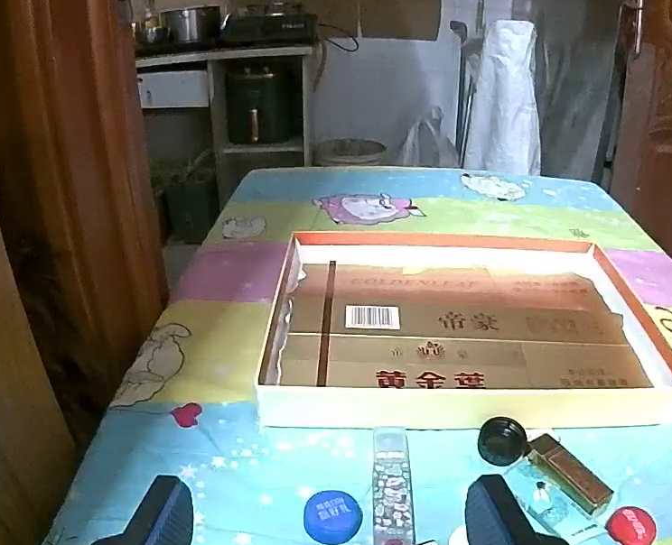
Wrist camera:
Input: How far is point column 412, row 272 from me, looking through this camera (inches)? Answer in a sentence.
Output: The camera sees point column 412, row 272 at a depth of 20.2 inches.
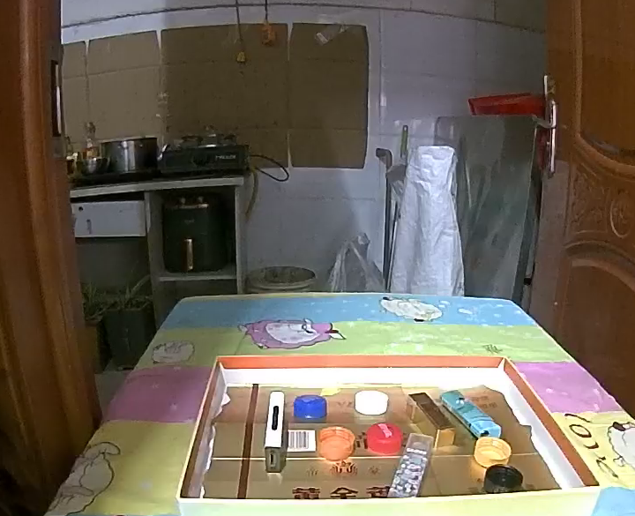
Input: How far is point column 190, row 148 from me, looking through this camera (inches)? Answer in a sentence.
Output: The camera sees point column 190, row 148 at a depth of 73.7 inches.
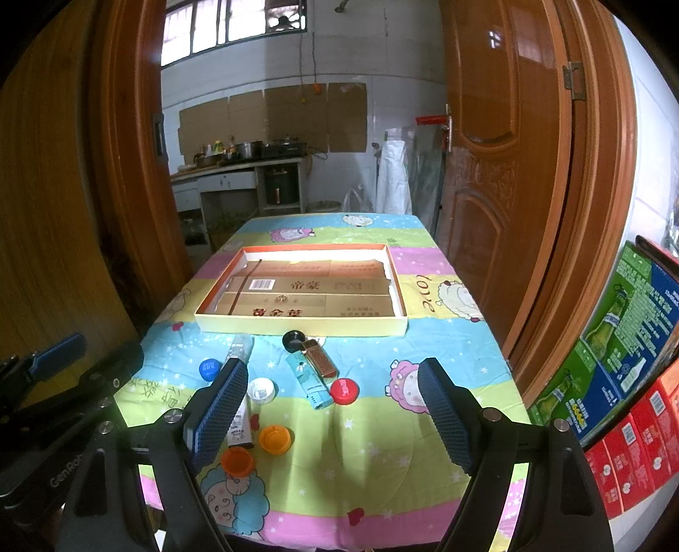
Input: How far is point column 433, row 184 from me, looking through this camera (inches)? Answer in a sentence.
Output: The camera sees point column 433, row 184 at a depth of 61.6 inches.
